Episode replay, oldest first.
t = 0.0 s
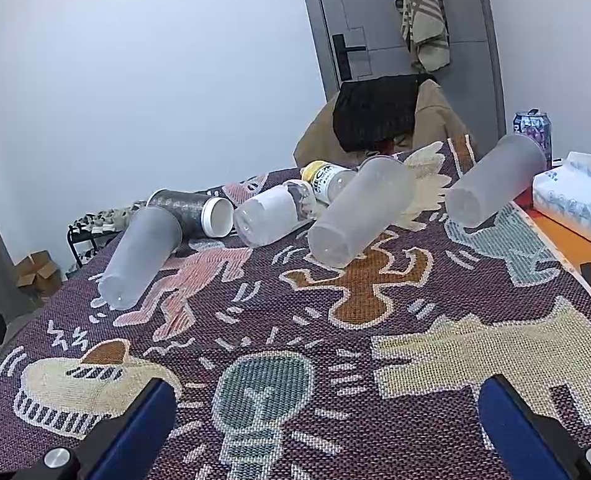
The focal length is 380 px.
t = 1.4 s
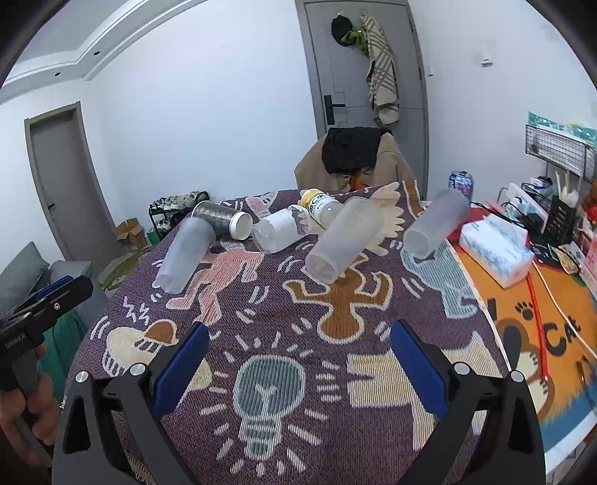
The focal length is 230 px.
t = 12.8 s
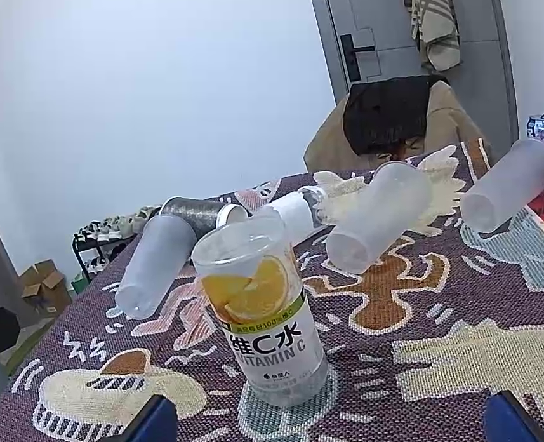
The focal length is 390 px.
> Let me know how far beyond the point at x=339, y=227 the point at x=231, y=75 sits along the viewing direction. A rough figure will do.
About 1.46 m further away.
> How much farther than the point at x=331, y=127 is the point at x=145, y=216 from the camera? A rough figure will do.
Around 0.82 m deeper.
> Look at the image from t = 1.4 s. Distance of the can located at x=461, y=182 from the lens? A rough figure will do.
It's 0.40 m away.
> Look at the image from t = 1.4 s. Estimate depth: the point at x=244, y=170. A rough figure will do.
It's about 1.81 m away.
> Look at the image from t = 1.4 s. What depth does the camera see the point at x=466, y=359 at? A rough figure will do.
0.19 m or so.
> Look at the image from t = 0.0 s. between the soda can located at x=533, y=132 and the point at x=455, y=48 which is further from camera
That would be the point at x=455, y=48.
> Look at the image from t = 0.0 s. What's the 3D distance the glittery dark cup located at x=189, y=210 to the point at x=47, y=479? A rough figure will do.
The distance is about 0.53 m.
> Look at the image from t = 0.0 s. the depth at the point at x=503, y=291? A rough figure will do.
0.30 m, roughly.
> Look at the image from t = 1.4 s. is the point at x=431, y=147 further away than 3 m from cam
No.
